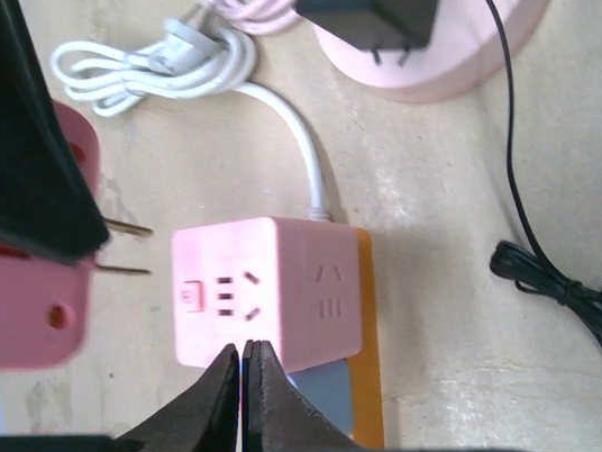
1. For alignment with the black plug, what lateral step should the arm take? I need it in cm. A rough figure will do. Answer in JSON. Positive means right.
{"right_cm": 5}
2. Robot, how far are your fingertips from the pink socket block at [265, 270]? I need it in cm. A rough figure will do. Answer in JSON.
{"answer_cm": 4}
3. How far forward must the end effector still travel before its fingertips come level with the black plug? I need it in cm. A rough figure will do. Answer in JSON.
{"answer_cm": 11}
